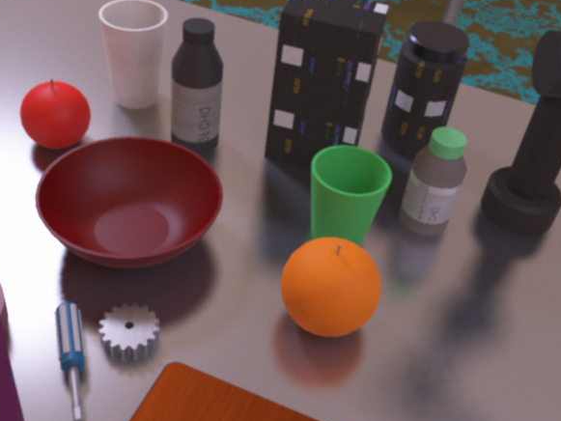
Find the real distance, not the image one, between the surface at (223, 43) and the bowl seen at (128, 200). Use cm.
about 32.0 centimeters
distance camera the surface at (223, 43)
Use cm.
about 91.1 centimeters
Quick sanity check: the bottle seen at (434, 182) more than 30 centimeters out from the camera? Write 1 for yes and 0 for no.
1
